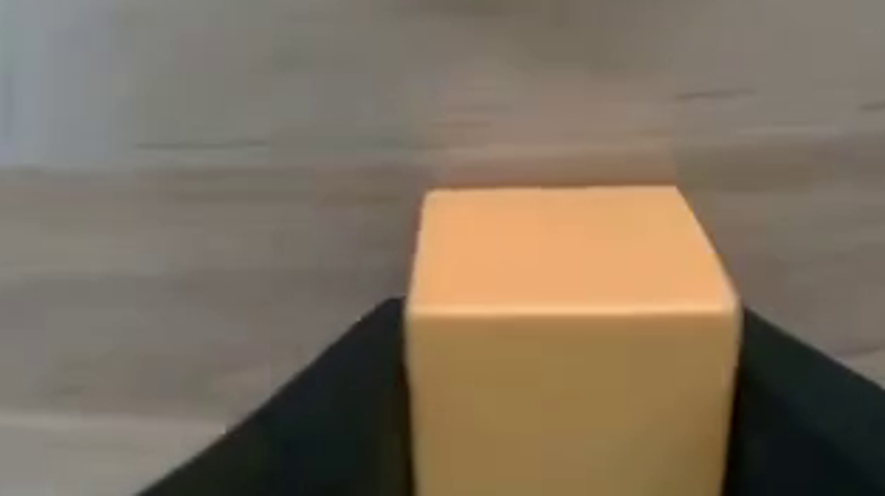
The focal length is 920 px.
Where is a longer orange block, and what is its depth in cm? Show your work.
Position in the image: (573, 302)
Opposite edges: (410, 373), (734, 367)
Size in pixels = √((734 − 410)² + (373 − 367)²) = 324 px
Physical size ≈ 3.0 cm
Depth = focal length × physical size / size in pixels = 920 × 3.0 / 324 = 8.5 cm
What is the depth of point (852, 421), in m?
0.07
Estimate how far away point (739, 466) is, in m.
0.09
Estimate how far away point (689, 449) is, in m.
0.09
